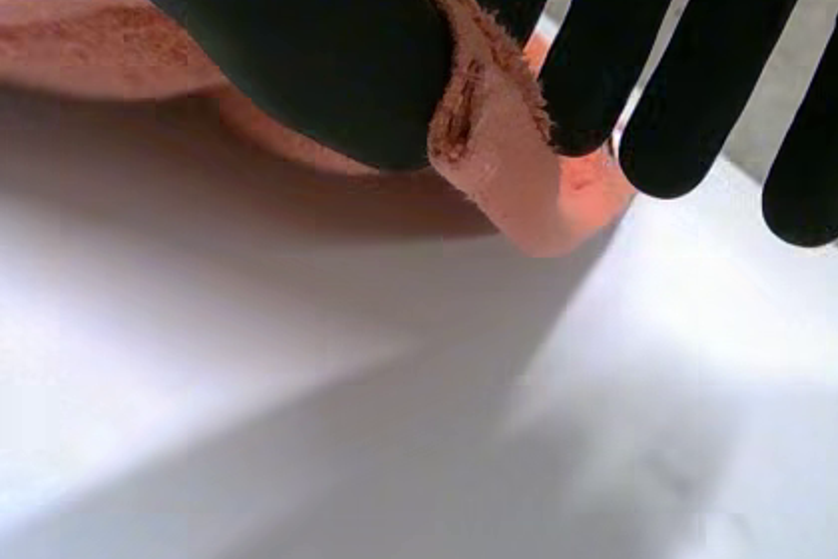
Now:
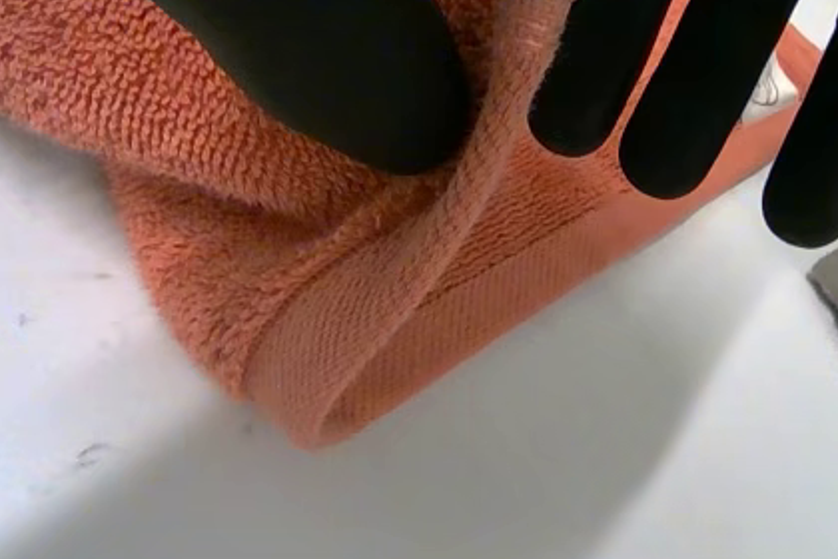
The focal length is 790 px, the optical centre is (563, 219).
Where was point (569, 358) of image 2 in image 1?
out of view
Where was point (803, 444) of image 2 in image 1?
out of view
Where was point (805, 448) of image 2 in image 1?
out of view
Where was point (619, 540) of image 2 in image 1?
out of view
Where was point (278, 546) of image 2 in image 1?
out of view
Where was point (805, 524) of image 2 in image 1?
out of view
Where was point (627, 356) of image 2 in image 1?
out of view
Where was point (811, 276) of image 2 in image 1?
out of view
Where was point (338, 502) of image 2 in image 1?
out of view
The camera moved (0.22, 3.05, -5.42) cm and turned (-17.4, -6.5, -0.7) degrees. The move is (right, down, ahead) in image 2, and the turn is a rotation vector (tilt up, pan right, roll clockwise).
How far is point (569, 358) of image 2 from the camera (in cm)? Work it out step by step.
Same point in image 1: out of view, so can't triangulate
Depth ≈ 18.8 cm
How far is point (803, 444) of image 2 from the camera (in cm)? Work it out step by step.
Same point in image 1: out of view, so can't triangulate
Depth ≈ 20.9 cm
